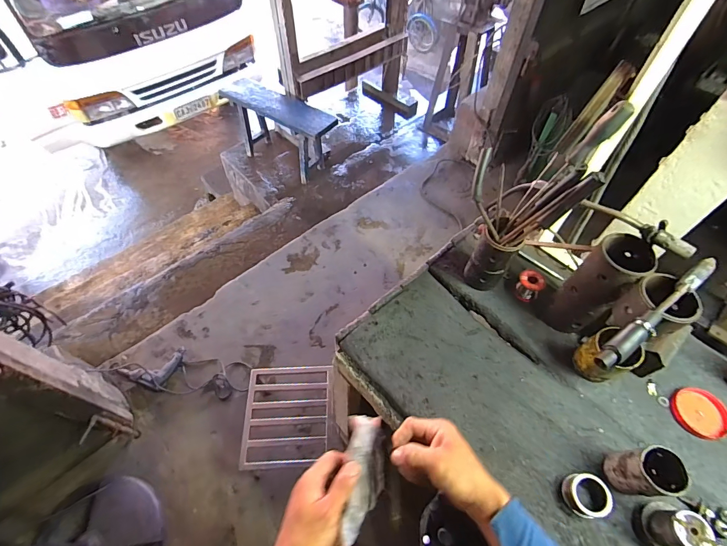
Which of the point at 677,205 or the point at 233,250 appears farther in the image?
the point at 233,250

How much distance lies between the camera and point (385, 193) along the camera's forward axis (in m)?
2.332

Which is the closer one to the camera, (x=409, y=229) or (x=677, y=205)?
(x=677, y=205)

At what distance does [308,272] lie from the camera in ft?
6.405

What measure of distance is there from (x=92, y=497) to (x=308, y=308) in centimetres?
108.0

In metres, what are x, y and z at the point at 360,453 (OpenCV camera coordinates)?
(-0.005, 0.242, 0.488)

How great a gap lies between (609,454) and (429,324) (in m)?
0.392

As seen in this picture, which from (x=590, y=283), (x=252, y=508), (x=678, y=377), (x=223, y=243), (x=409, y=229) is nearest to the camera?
(x=590, y=283)

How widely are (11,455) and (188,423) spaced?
54.9 centimetres

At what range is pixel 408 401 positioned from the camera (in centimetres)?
71.6

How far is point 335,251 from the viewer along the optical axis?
204.5cm

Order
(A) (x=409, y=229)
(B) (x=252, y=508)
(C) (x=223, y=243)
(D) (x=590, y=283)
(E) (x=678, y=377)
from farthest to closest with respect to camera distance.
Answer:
(C) (x=223, y=243)
(A) (x=409, y=229)
(B) (x=252, y=508)
(E) (x=678, y=377)
(D) (x=590, y=283)

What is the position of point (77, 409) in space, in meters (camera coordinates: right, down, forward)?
(-0.915, 0.436, 1.165)

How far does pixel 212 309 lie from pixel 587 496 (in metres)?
1.654

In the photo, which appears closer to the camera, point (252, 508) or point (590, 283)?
point (590, 283)

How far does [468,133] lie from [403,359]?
2178 mm

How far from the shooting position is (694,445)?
0.660m

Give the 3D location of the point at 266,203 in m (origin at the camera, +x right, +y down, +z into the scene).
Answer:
(-0.715, -0.507, 2.675)

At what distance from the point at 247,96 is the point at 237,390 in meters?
2.038

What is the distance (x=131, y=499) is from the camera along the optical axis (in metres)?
1.332

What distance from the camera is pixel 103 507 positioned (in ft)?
4.294

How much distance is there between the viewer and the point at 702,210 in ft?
2.487

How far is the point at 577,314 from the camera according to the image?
0.732 metres
